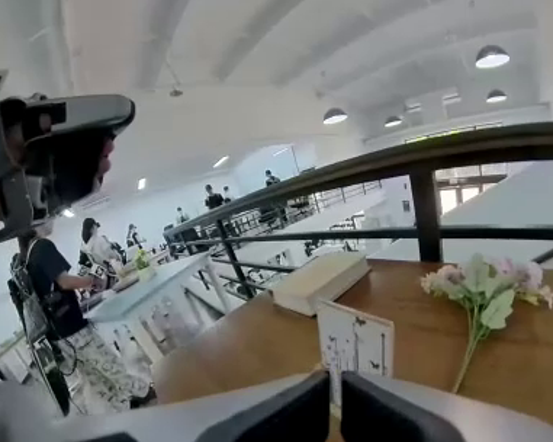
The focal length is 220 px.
From this vantage point, how far off is the surface at 264,348? (Unit: cm) Digits only.
Answer: 37.4
depth from camera for the surface at 338,308
(Unit: cm) Digits only.
Answer: 18.1
Depth comparison between the card stand seen at 354,340 and the surface at 189,265: which is farther?
Answer: surface at 189,265
Which has the larger depth value, the surface at 216,276 or the surface at 341,335?
Answer: surface at 216,276
Depth estimate for the surface at 195,137, please. (Unit: cm) Digits only.
Answer: 453.4
Could you estimate how far the surface at 346,310 is from the camera? (Unit: cm) Digits only.
Answer: 17.2
Now find how far the card stand seen at 354,340 is from the surface at 189,265. (Unit: cm) Digits only.
Answer: 142.5
